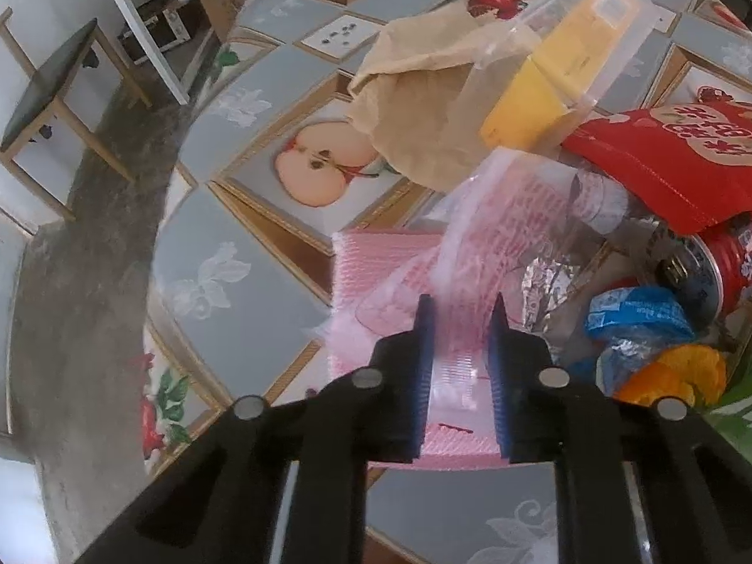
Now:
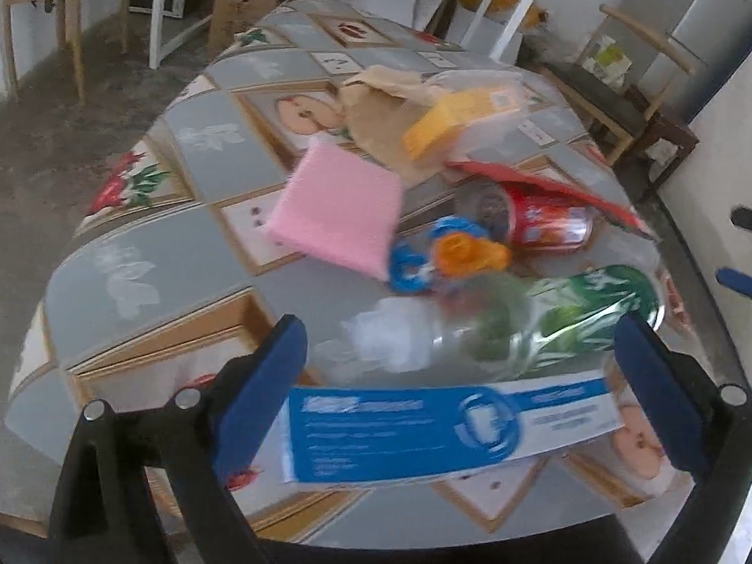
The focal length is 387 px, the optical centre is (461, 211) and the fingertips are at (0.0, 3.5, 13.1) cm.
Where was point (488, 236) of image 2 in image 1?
[688, 327]
